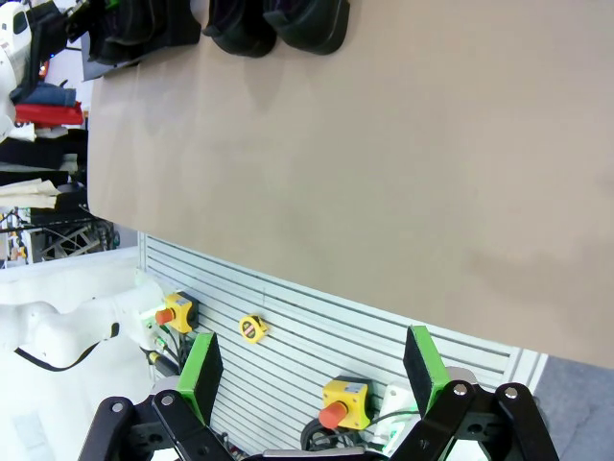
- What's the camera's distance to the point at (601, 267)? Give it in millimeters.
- ~256 millimeters
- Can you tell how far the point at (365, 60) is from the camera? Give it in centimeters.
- ~37.3 centimeters
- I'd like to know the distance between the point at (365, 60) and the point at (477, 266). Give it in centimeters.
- ~26.6 centimeters
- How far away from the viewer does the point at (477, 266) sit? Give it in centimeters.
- ~33.6 centimeters
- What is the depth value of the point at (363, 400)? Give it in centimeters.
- ~54.6 centimeters
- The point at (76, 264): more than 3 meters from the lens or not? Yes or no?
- No
